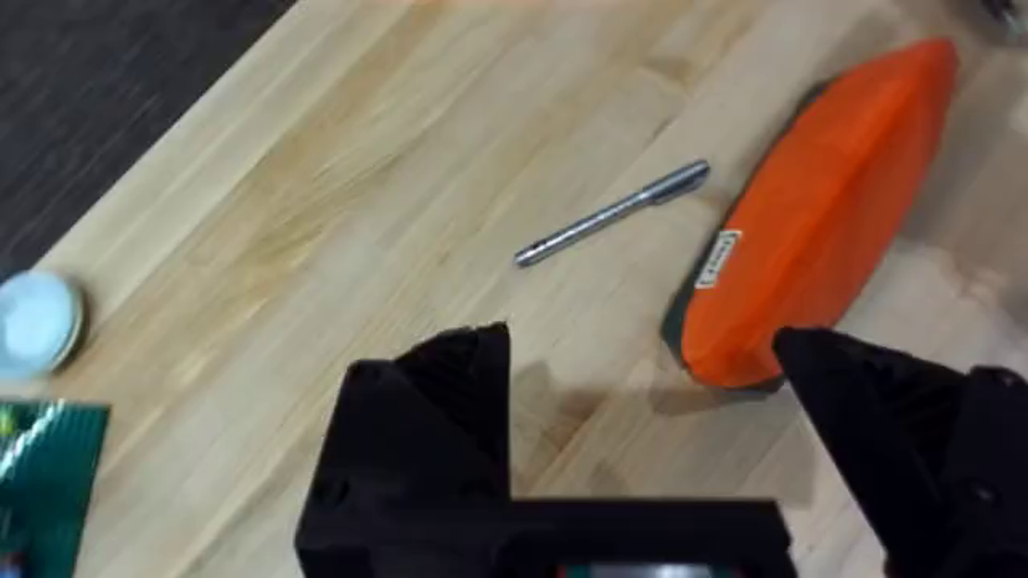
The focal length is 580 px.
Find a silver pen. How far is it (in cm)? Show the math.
Pixel: (683, 182)
Edge pixels: (515, 259), (708, 169)
Size in pixels = √((708 - 515)² + (259 - 169)²) = 213 px
Real size ≈ 14.1 cm
Depth = focal length · real size / size in pixels = 580 · 14.1 / 213 = 38.4 cm
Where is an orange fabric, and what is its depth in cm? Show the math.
Pixel: (823, 207)
Edge pixels: (715, 384), (925, 41)
Size in pixels = √((925 - 715)² + (384 - 41)²) = 402 px
Real size ≈ 21.3 cm
Depth = focal length · real size / size in pixels = 580 · 21.3 / 402 = 30.7 cm
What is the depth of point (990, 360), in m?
0.339
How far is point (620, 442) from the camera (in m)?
0.359
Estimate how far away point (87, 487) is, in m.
0.406
